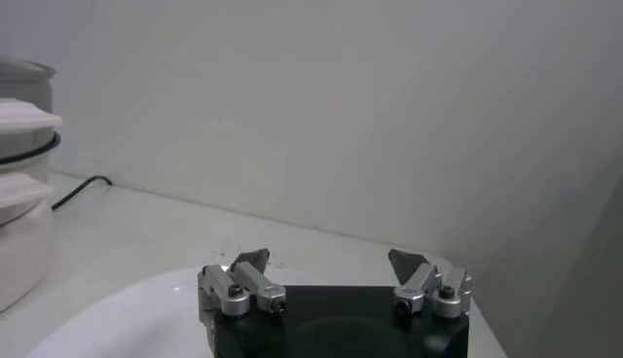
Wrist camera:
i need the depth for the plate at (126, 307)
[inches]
11.9 in
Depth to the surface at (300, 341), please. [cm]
12.4 cm
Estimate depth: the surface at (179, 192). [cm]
60.4 cm
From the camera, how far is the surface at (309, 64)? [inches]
20.4 in
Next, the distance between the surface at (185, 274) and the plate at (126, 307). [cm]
6.8 cm
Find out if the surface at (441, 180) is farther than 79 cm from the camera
no
